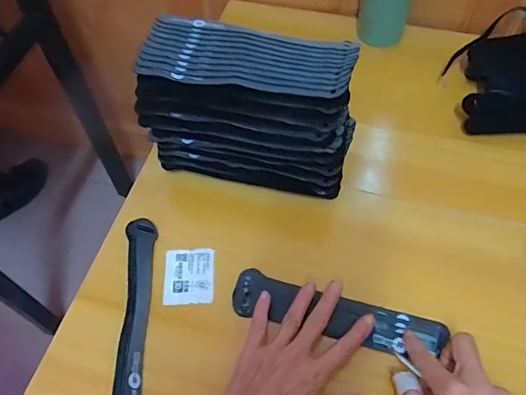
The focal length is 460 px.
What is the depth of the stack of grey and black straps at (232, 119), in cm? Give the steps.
Edges: (135, 91), (356, 123)
Actual size ~ 23.2 cm
Size in the image = sqrt((356 - 135)**2 + (123 - 91)**2) = 223 px
Distance = focal length * actual size / size in the image = 460 * 23.2 / 223 = 47.9 cm
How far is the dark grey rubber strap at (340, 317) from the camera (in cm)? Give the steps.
Edges: (234, 288), (442, 349)
Actual size ~ 20.4 cm
Size in the image = sqrt((442 - 234)**2 + (349 - 288)**2) = 217 px
Distance = focal length * actual size / size in the image = 460 * 20.4 / 217 = 43.2 cm
